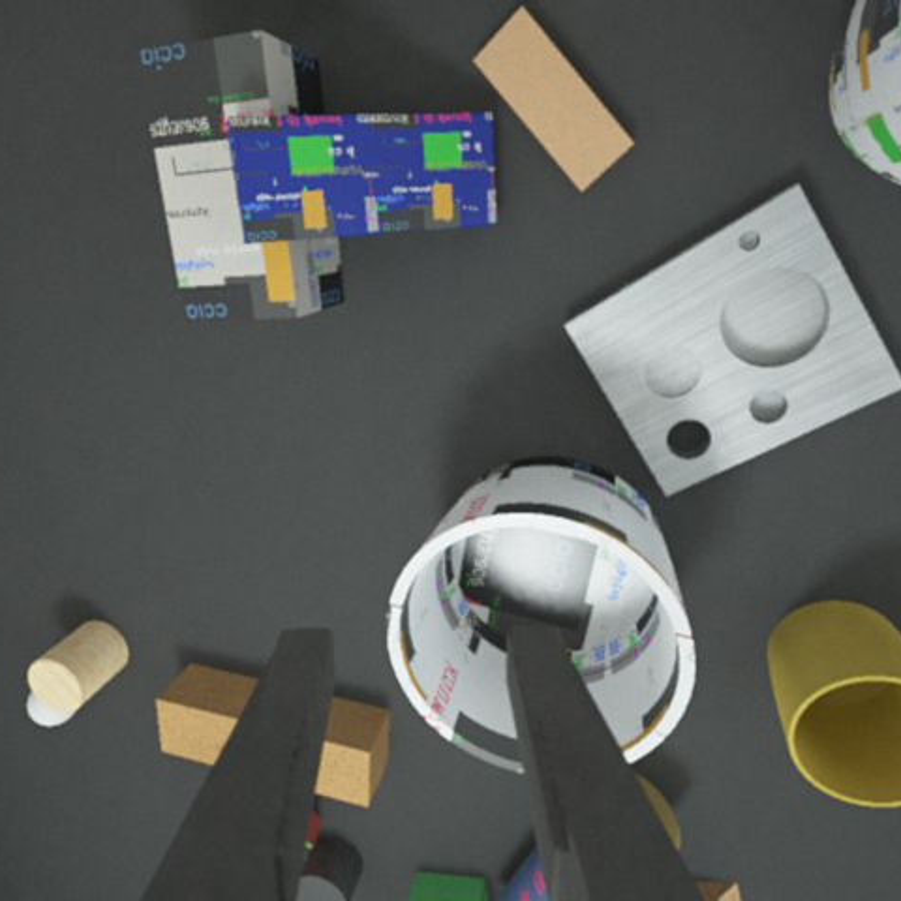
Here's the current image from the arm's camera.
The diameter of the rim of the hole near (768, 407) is 0.6 inches.
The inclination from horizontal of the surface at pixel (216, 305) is 0 degrees.
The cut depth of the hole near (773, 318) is 0.4 inches.
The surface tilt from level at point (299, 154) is 37 degrees.
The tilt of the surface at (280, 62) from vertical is 0 degrees.
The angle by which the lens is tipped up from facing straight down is 23 degrees.
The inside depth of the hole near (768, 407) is 0.4 inches.
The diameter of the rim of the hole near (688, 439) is 0.7 inches.
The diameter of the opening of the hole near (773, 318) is 1.6 inches.
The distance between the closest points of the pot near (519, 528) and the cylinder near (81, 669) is 9.1 inches.
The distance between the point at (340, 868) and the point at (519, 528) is 10.6 inches.
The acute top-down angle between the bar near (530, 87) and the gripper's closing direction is 47 degrees.
